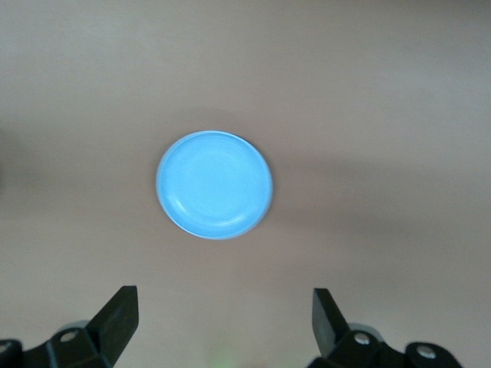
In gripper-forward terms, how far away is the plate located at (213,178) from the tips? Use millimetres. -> Around 377 millimetres
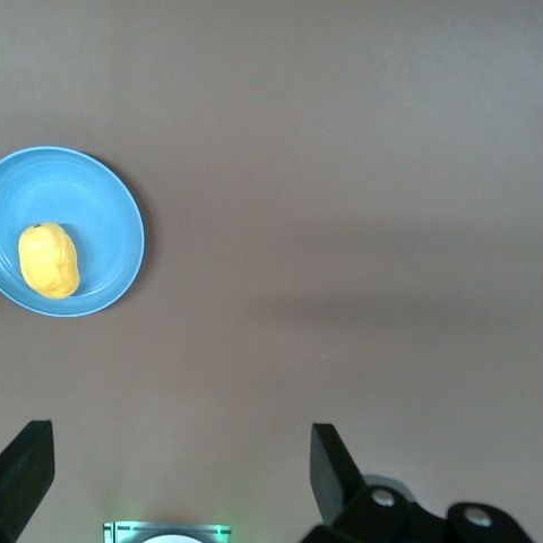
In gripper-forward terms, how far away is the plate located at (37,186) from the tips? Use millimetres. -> Around 348 millimetres
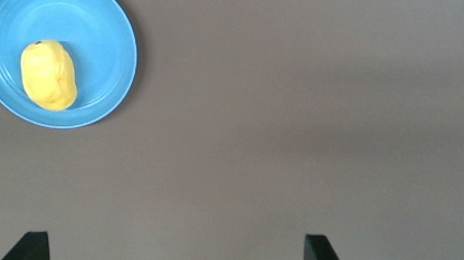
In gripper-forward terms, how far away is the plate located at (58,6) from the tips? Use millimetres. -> Around 386 millimetres
